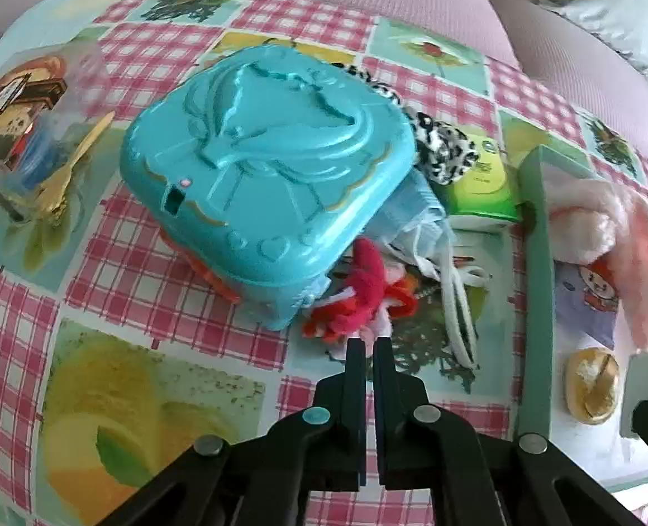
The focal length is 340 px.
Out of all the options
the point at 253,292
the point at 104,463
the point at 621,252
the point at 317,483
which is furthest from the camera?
the point at 621,252

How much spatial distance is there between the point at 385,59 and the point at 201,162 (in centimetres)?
23.2

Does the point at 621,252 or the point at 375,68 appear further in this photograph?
the point at 375,68

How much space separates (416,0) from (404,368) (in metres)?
0.428

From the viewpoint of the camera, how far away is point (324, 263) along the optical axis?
3.33 inches

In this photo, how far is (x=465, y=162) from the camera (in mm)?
157

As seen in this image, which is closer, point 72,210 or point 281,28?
point 72,210

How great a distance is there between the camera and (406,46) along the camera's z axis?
261 millimetres

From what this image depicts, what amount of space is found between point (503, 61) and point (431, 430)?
0.445 metres

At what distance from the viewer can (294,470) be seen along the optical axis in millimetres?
59

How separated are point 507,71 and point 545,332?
0.282 meters

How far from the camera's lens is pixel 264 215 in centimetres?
8.1

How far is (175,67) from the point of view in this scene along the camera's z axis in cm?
21.0

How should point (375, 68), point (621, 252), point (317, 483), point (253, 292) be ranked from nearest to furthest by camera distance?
point (317, 483) < point (253, 292) < point (621, 252) < point (375, 68)

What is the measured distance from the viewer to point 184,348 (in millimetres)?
145

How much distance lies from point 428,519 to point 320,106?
18.1 cm

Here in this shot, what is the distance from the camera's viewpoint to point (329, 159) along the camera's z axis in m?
0.090

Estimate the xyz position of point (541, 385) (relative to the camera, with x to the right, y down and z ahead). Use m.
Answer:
(0.108, 0.063, 0.140)

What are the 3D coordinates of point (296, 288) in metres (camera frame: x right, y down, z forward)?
(-0.007, 0.007, 0.089)

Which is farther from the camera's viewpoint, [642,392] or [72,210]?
[72,210]

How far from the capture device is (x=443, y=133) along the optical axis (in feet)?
0.516

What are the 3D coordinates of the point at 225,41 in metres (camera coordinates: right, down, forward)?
(-0.085, -0.178, 0.229)

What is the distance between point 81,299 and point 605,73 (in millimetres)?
758
